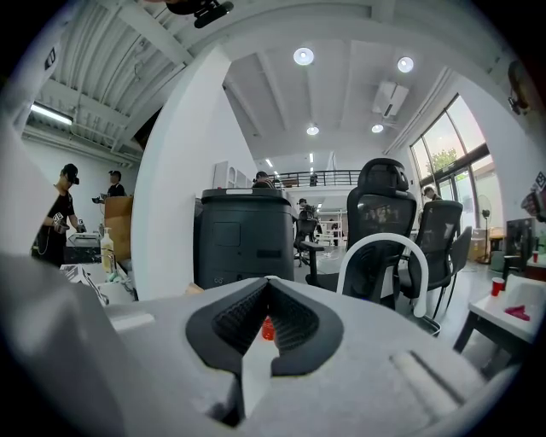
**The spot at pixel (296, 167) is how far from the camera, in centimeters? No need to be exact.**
approx. 647 cm

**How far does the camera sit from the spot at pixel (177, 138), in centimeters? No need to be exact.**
approx. 47 cm

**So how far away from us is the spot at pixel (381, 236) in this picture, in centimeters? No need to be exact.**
approx. 23 cm

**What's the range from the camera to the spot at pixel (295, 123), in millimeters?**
approx. 4958 mm

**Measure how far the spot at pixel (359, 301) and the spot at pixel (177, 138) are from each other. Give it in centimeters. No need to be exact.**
approx. 76 cm

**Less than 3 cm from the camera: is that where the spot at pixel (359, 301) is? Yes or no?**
no

